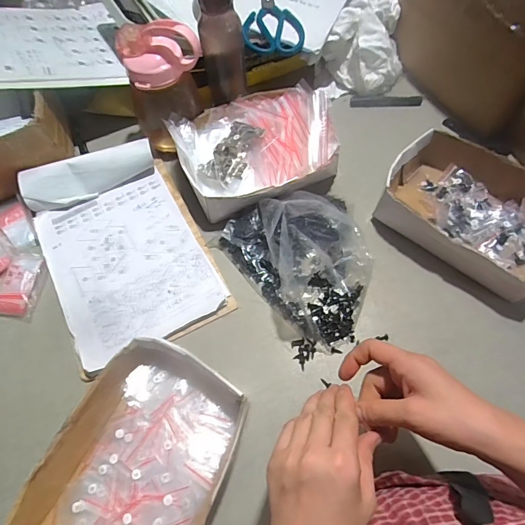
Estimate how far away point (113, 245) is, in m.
0.528
